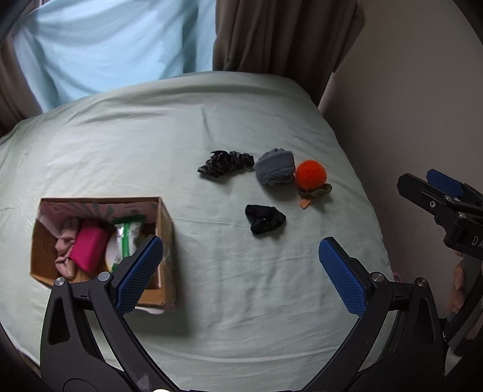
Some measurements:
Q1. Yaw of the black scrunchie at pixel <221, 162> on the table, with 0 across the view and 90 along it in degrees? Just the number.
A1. 23

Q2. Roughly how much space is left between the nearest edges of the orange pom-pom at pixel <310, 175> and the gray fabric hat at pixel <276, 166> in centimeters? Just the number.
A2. 1

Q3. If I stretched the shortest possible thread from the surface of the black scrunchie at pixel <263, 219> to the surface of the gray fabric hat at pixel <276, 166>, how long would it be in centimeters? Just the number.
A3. 5

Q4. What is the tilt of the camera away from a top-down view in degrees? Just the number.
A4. 28

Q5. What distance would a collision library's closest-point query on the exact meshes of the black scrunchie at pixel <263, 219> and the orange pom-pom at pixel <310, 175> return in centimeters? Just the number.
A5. 7

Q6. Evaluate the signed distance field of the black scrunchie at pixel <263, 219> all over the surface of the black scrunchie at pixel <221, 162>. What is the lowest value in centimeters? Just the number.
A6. 9

